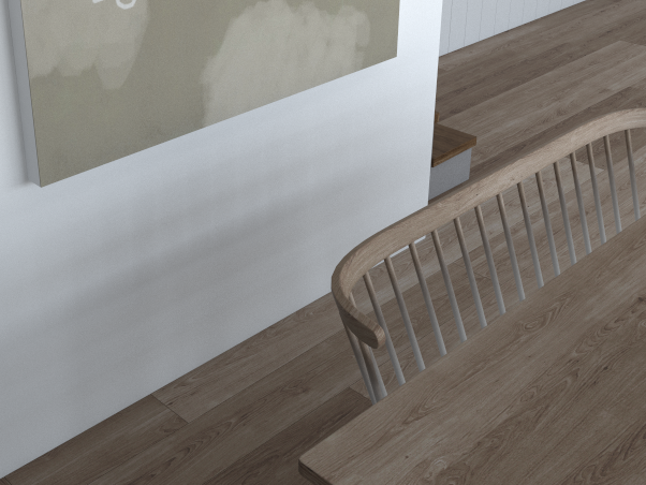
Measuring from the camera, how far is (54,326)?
240cm

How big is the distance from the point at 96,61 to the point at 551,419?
1237 mm

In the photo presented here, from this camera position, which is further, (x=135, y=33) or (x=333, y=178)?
(x=333, y=178)

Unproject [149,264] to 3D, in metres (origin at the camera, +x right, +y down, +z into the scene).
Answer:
(-0.47, 0.06, 2.58)

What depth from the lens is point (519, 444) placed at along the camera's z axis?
1536 mm

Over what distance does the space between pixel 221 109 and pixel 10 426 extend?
3.21ft

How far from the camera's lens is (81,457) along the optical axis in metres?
2.54

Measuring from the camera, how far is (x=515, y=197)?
3901 mm

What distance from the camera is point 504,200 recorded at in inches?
153

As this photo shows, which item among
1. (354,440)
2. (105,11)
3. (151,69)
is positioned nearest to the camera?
(354,440)

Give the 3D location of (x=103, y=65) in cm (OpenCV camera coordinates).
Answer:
(-51, -41, 214)

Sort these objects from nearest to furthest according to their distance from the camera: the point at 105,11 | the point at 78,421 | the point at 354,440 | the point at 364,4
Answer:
1. the point at 354,440
2. the point at 105,11
3. the point at 78,421
4. the point at 364,4

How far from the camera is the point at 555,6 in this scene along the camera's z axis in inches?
244

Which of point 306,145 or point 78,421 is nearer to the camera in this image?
point 78,421

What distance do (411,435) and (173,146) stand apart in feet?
3.96

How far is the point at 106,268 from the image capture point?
2.46 meters

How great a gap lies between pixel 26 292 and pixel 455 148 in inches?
81.4

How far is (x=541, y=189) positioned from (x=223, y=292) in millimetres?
995

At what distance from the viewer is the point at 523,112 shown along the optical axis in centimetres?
470

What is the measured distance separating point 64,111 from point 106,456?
38.1 inches

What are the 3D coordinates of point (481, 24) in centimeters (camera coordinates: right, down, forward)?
(93, -129, 562)

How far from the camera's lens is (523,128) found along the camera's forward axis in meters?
4.52
